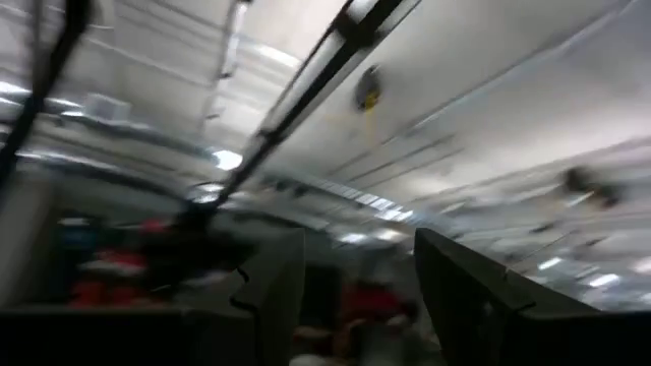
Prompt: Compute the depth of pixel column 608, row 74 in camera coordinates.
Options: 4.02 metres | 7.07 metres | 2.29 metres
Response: 2.29 metres

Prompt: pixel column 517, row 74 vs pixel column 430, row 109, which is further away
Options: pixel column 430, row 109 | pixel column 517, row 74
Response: pixel column 430, row 109

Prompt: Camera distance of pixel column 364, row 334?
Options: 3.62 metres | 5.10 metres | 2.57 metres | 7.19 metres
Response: 2.57 metres

